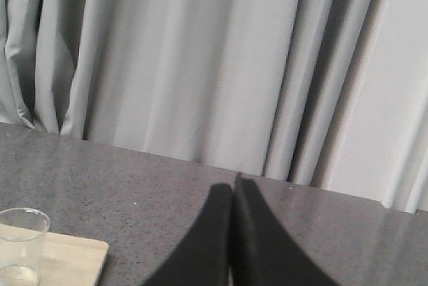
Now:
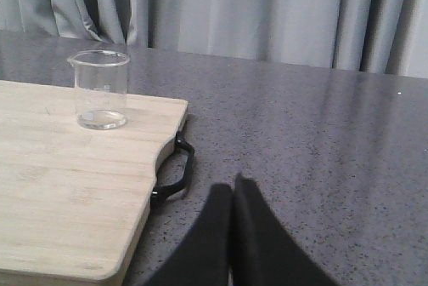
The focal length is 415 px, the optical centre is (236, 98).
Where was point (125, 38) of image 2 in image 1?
[59, 128]
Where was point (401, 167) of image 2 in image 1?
out of view
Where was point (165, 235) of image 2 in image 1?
out of view
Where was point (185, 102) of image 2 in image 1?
[106, 246]
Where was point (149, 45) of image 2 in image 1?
[84, 136]
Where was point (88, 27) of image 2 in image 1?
[22, 115]
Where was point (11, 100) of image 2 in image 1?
out of view
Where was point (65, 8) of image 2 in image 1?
[0, 94]
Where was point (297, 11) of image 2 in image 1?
[234, 120]
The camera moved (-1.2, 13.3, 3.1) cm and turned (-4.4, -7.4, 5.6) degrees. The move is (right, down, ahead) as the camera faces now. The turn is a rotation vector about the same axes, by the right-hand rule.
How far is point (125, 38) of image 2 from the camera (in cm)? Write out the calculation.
Same point in image 1: (59, 128)
Lens distortion: small
Without the rotation = (59, 128) rotated by (4.4, 7.4, -5.6) degrees = (122, 109)
Shift in y = 109 − 38 = 71 px
Pixels from centre = 109 − 98 = 11 px
Depth = (focal length × move down − pixels from centre × move ahead) ÷ shift = (415 × 13.3 − 11 × 3.1) ÷ 71 = (5519.5 − 34.1) ÷ 71 = 5485.4 ÷ 71 = 77.3 cm
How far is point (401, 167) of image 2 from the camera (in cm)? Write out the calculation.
Same point in image 1: out of view, so can't triangulate
Estimated depth ≈ 40.5 cm
